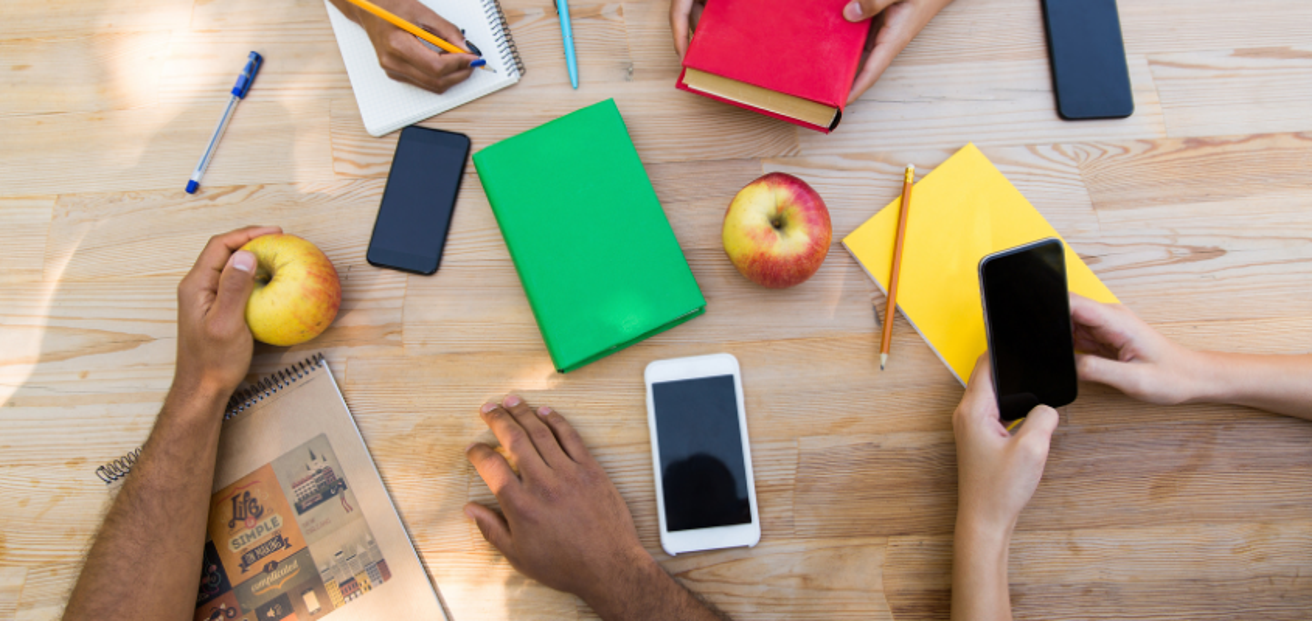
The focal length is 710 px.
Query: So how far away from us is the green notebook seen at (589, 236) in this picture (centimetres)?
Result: 56.3
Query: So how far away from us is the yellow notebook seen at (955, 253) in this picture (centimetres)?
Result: 56.7
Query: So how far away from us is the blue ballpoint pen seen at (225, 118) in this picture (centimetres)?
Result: 60.7
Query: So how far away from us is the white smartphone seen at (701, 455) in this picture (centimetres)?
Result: 54.9
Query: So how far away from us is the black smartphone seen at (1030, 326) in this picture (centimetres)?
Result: 51.2
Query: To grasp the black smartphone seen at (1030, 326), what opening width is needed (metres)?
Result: 0.061
